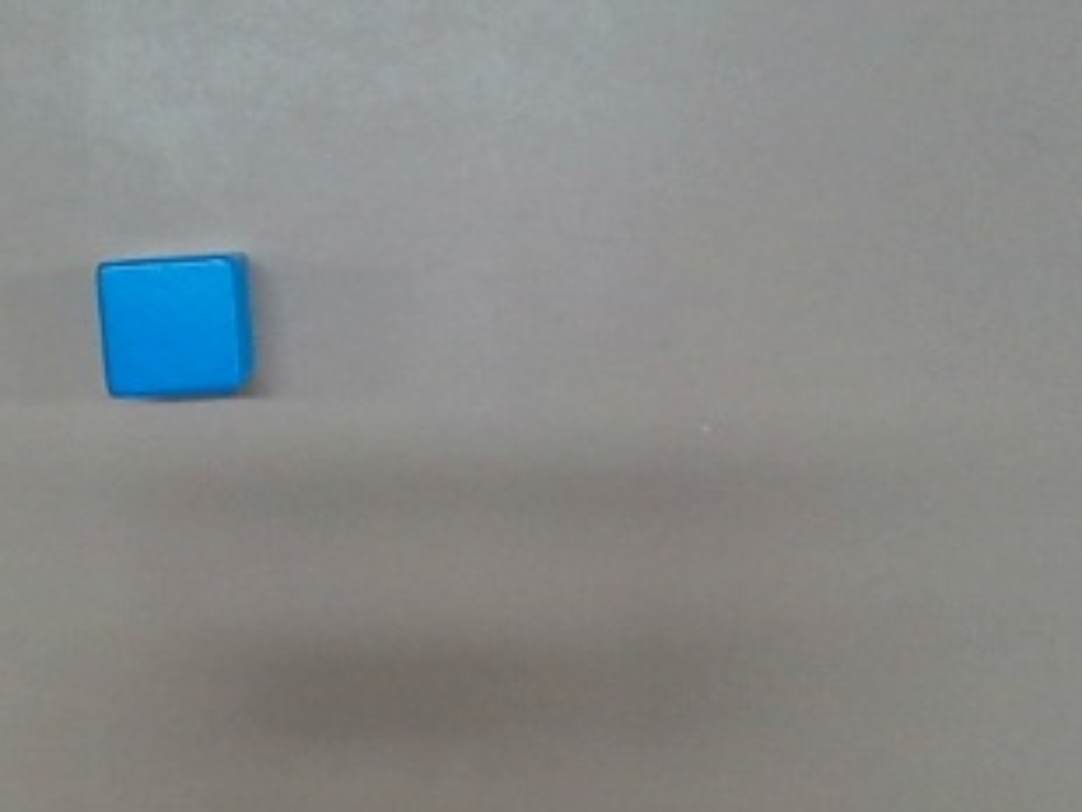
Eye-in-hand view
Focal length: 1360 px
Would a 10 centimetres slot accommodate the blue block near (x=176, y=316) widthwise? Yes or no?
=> yes
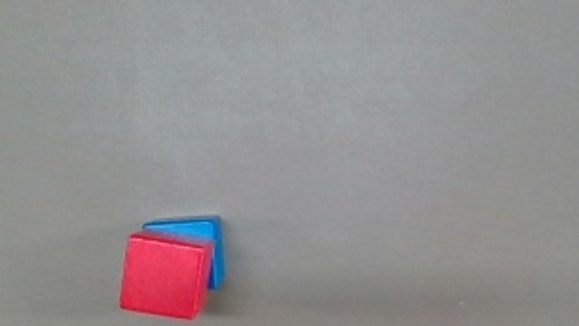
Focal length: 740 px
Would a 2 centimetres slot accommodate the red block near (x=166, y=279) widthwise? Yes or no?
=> no
